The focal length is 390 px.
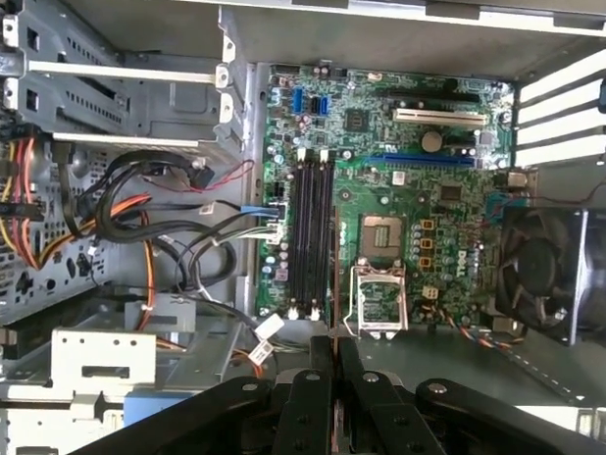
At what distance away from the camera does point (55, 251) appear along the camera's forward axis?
0.29m

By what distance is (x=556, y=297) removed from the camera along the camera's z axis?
26.4cm

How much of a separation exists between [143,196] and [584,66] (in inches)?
14.67

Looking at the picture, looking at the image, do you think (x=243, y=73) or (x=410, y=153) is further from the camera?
(x=410, y=153)

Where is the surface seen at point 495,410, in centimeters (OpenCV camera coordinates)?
(4.8, 4.5, 9.5)

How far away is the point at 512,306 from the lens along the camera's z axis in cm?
31.6

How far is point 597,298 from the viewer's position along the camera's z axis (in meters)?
0.25

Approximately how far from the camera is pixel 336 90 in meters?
0.37

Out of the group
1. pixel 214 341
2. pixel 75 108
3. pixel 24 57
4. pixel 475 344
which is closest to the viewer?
pixel 24 57

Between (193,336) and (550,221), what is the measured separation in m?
0.30

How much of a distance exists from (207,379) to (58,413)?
88 millimetres

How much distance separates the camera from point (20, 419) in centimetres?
22.9

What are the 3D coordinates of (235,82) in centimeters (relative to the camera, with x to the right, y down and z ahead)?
(-4.4, -9.6, 25.7)

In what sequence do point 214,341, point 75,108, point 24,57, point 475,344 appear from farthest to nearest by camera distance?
point 475,344 > point 214,341 > point 75,108 > point 24,57

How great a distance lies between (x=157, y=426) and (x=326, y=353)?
0.07 meters

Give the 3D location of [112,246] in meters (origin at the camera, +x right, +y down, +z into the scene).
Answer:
(-0.185, 0.019, 0.376)

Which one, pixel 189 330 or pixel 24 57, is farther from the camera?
pixel 189 330

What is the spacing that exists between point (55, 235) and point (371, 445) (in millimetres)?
291

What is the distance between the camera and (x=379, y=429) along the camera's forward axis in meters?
0.08

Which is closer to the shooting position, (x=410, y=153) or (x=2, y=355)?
(x=2, y=355)

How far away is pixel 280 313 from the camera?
38.0cm

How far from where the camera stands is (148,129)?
375mm

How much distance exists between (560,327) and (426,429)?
0.755 feet
